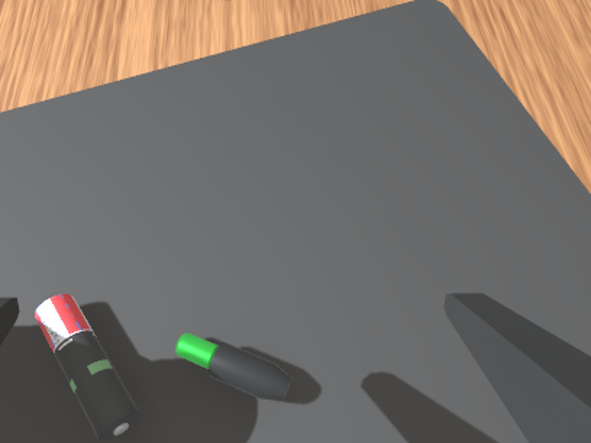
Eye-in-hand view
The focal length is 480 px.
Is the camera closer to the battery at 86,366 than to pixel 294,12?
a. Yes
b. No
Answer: a
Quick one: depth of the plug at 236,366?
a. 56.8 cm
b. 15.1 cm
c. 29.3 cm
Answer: b
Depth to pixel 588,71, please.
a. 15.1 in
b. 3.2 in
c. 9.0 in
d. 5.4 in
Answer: c
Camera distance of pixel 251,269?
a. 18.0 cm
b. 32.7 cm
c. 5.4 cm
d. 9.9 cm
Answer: a
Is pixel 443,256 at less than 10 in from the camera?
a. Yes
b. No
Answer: a
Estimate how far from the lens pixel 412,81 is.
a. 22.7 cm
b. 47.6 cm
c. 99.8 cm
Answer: a
